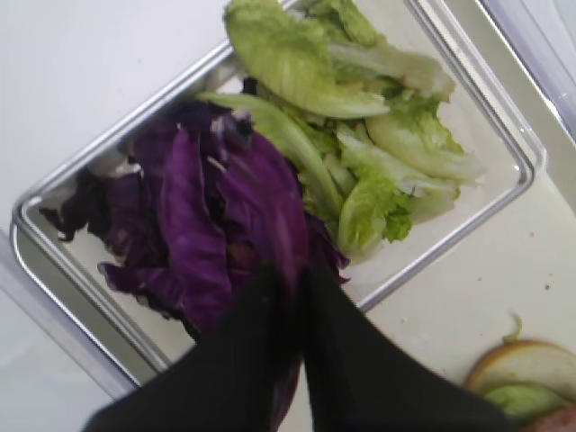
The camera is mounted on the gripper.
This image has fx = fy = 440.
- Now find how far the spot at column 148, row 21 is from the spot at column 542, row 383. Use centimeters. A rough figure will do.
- Somewhere around 29 cm.
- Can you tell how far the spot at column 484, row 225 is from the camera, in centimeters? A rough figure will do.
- It's roughly 25 cm from the lens.
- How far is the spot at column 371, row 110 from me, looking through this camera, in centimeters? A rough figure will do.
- Somewhere near 19 cm.
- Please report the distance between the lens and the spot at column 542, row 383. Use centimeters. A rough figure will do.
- It's about 25 cm away.
